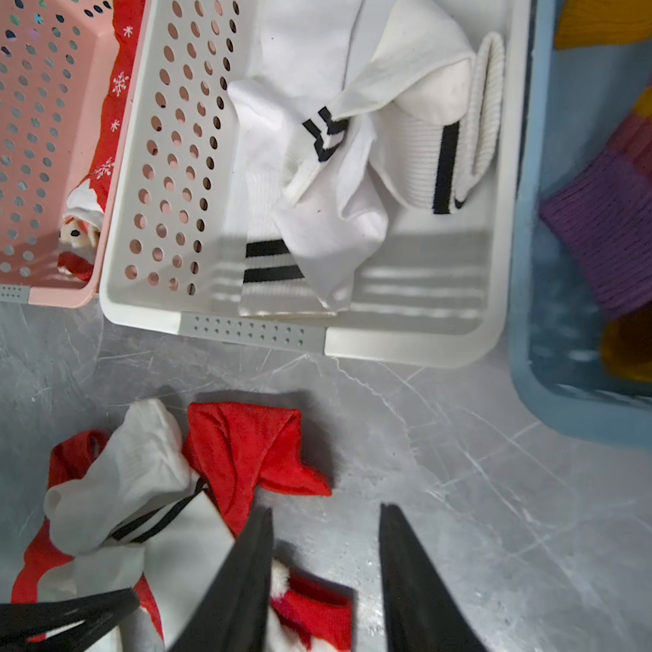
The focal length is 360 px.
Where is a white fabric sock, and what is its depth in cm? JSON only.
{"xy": [140, 469], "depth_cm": 25.6}
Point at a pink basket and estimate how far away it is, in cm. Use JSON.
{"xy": [50, 50], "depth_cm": 34.9}
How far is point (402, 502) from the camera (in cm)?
20.7
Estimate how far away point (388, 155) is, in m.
0.20
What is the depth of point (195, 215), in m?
0.26
